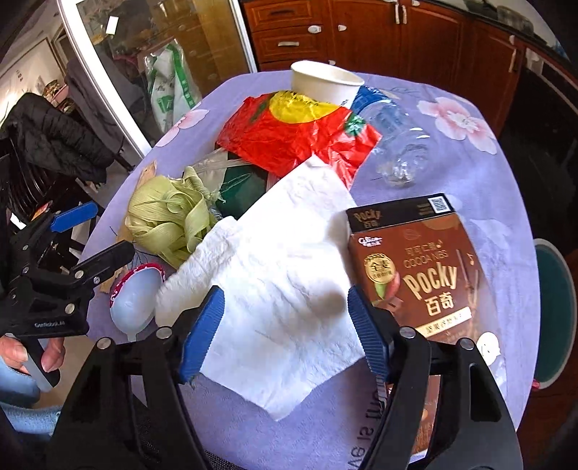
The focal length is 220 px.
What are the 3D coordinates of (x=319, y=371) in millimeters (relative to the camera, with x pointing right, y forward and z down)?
(21, 120, 88)

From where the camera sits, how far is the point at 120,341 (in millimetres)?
155

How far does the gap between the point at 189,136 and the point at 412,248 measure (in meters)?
0.347

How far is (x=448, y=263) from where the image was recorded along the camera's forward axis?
128mm

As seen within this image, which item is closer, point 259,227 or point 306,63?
point 259,227

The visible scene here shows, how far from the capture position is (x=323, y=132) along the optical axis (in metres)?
0.153

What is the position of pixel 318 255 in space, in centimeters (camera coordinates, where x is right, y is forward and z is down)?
(2.1, 14.1, 1.5)

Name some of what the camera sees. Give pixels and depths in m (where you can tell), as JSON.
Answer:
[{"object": "brown Pocky box", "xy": [426, 274], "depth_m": 0.128}, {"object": "clear plastic bottle", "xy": [397, 144]}, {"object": "jacket", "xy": [54, 144]}, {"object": "white paper cup", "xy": [325, 83], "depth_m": 0.154}, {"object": "white paper towel", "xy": [282, 274], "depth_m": 0.127}]

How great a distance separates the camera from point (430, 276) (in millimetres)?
127

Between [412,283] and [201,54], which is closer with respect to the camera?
[412,283]

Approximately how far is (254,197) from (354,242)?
0.092 m

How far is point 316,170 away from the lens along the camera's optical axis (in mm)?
153

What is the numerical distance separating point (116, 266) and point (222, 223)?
82 mm

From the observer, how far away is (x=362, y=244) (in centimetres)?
14.8

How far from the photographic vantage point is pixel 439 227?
0.469 ft

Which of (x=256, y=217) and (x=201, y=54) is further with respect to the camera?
(x=201, y=54)

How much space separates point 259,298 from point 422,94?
435 millimetres

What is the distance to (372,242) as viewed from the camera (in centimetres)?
14.7
